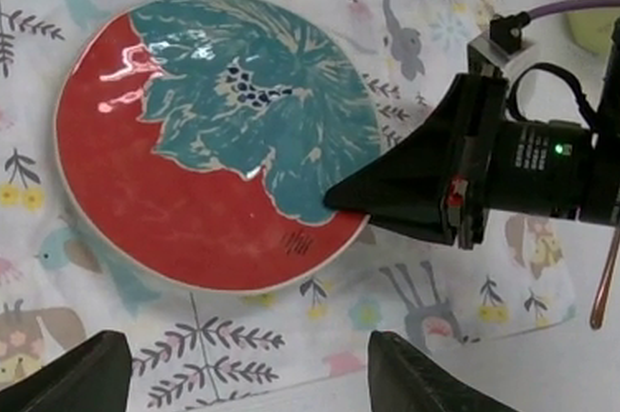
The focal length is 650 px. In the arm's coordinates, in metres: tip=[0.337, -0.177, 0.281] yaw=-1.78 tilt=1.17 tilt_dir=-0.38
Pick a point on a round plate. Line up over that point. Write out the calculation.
Round plate: at (183, 182)
Spot straight below the gripper: (101, 400)
Gap right in the image ≈ 0.043 m
Gap up in the image ≈ 0.143 m
Image right, in the arm's axes = (cos(yaw), sin(yaw)) = (cos(-1.78), sin(-1.78)) = (-0.208, -0.978)
Image up, in the arm's axes = (-sin(yaw), cos(yaw)) = (0.978, -0.208)
Move = gap right · image right + gap up · image up = 0.043 · (-0.208, -0.978) + 0.143 · (0.978, -0.208) = (0.131, -0.072) m
Goal = tip + move = (0.337, -0.177) + (0.131, -0.072) = (0.468, -0.249) m
Length of the move = √(0.131² + (-0.072)²) = 0.149 m
Already lined up (within 0.02 m)? 0.149 ≥ 0.02, so no
